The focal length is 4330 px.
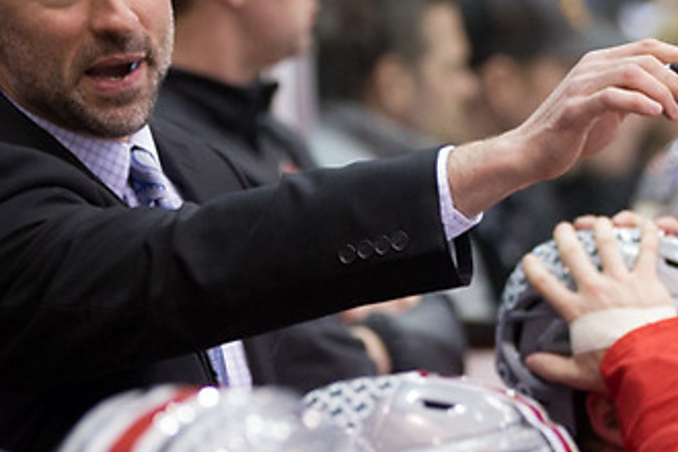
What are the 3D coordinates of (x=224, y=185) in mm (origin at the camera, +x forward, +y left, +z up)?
(5289, 139, 49)

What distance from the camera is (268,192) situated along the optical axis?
418 centimetres

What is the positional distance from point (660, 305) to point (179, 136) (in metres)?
0.80

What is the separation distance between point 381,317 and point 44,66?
2895 mm

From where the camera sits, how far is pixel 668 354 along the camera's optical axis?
4.58 m

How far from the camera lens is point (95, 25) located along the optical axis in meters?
4.58

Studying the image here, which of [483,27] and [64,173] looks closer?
[64,173]

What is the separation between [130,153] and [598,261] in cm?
57

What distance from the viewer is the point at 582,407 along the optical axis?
5.13m

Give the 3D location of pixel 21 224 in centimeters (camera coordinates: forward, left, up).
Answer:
(430, 32, 0)

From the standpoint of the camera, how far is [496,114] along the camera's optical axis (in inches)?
453

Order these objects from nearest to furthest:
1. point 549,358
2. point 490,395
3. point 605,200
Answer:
point 490,395
point 549,358
point 605,200

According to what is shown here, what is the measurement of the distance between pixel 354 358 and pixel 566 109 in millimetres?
2467

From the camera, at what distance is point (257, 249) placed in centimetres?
410

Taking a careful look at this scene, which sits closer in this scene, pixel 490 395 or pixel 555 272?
pixel 490 395

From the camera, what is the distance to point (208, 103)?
286 inches

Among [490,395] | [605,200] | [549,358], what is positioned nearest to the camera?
[490,395]

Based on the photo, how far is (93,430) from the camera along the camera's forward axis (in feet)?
9.99

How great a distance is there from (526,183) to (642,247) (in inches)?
34.3

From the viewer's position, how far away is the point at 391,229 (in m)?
4.11

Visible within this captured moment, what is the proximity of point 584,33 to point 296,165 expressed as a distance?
14.4ft

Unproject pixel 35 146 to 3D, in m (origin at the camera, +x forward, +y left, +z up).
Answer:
(4.64, 0.32, 0.08)

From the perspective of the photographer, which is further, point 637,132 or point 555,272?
point 637,132
